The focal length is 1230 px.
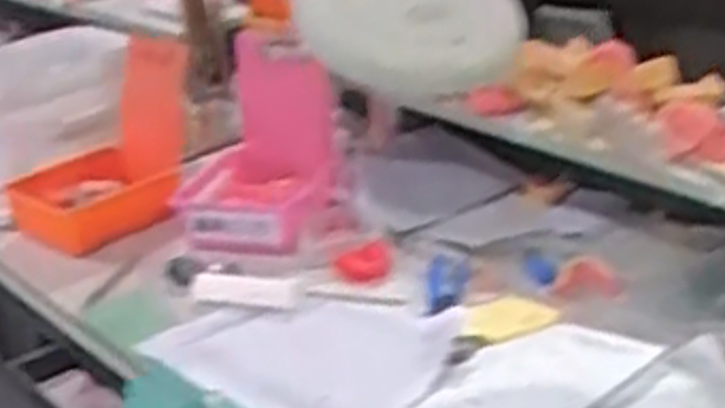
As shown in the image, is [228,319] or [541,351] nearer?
[541,351]

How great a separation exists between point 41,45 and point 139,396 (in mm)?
981

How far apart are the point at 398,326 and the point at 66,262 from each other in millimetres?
471

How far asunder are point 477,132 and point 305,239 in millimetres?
224

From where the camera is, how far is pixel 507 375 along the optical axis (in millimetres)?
1137

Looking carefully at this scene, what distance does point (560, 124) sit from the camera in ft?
4.165

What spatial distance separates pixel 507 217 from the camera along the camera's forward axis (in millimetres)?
1454

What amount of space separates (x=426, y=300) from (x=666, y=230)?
11.14 inches

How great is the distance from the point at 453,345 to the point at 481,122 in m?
0.298

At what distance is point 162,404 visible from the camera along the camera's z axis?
1046mm

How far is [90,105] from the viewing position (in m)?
1.682

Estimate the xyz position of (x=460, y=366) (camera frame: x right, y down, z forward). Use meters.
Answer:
(0.091, 0.151, 1.152)

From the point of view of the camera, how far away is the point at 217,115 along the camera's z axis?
5.980ft

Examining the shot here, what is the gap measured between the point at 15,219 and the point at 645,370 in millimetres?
814

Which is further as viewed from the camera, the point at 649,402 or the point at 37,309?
the point at 37,309

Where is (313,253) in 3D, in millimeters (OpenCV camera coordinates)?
(-54, 55, 1369)

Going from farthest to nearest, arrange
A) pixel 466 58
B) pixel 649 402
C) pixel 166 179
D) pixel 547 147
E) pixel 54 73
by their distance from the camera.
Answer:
pixel 54 73 > pixel 166 179 > pixel 547 147 > pixel 466 58 > pixel 649 402

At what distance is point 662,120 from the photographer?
119.4cm

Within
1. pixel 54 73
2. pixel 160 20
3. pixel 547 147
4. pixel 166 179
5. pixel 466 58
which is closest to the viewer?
pixel 466 58

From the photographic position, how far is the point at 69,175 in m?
1.567

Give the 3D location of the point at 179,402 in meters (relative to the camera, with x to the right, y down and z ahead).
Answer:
(-0.151, 0.165, 1.038)

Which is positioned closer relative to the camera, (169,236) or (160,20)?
(169,236)

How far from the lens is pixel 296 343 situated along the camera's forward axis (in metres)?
1.274
